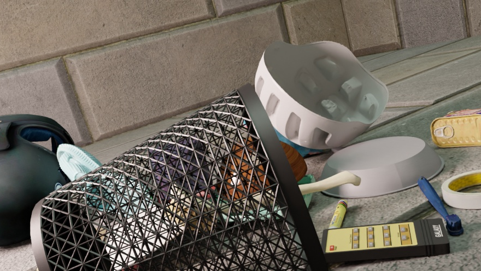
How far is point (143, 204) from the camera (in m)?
0.969
